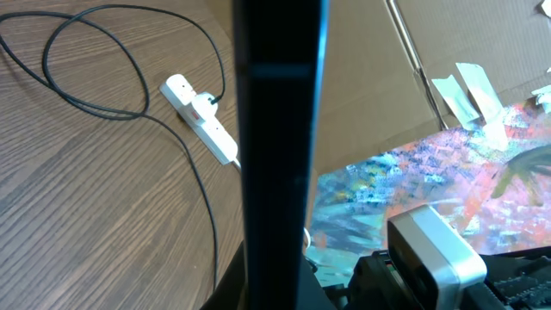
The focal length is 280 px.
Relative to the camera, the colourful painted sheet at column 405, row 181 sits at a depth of 102.4 cm.
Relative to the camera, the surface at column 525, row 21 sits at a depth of 69.0 cm.
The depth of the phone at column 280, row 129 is 4.4 cm.
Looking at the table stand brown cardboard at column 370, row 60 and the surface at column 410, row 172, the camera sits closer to the table stand brown cardboard at column 370, row 60.
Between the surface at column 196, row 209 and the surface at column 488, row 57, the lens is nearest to the surface at column 196, row 209.
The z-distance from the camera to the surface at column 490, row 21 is 70.7 cm.
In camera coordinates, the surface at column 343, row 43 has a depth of 80.5 cm.
